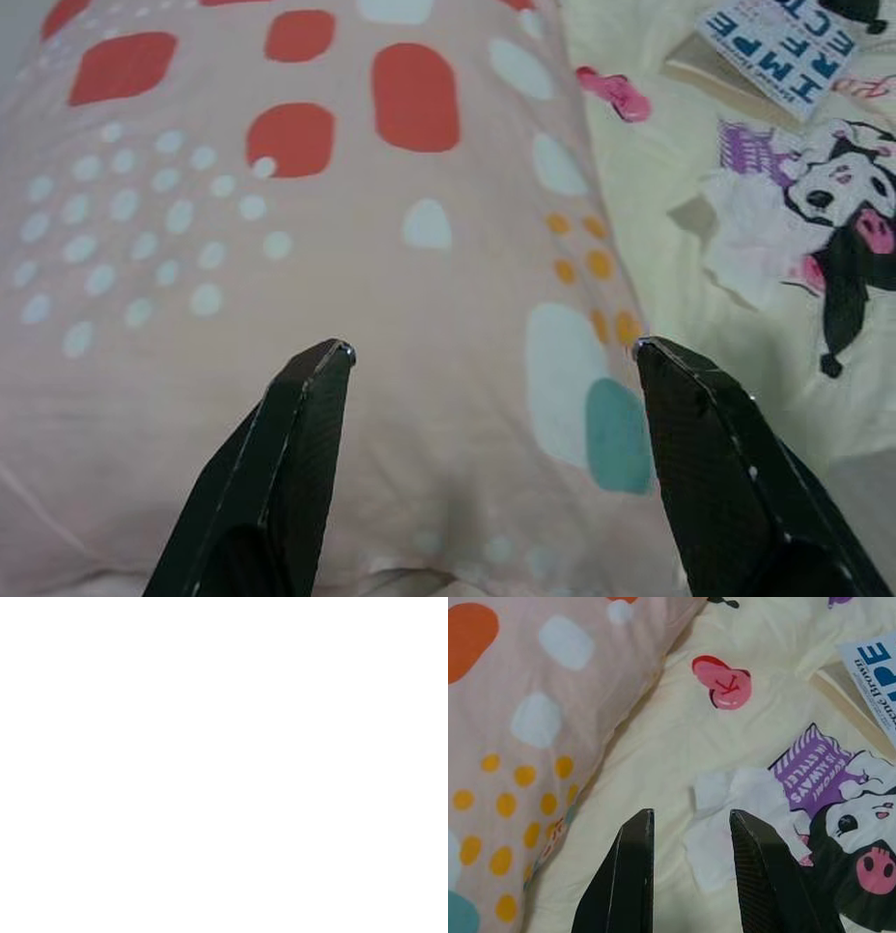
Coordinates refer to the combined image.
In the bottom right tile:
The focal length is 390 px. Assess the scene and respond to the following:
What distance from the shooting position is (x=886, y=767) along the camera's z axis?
39.5cm

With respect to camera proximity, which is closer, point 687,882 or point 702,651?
point 687,882

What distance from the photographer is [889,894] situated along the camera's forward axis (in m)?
0.32

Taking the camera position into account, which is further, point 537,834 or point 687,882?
point 687,882

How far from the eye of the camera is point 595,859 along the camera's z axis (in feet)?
1.00

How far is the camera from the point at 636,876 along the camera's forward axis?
0.259 feet

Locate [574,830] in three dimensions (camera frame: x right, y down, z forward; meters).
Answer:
(-0.078, 0.052, 0.309)

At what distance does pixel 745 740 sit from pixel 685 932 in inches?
7.12

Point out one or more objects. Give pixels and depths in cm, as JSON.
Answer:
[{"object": "crumpled white paper", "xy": [711, 851], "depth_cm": 31.3}]

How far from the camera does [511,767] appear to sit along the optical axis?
253 mm

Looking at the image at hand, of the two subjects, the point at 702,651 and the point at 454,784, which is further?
the point at 702,651

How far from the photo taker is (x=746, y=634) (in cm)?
45.8

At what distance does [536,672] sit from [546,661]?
0.041 feet

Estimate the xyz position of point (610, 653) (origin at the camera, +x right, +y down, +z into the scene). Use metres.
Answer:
(-0.049, -0.089, 0.313)

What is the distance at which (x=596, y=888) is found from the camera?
0.255 feet

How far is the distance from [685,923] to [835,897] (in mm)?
121

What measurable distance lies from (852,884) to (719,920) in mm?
112

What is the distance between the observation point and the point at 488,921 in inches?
9.21
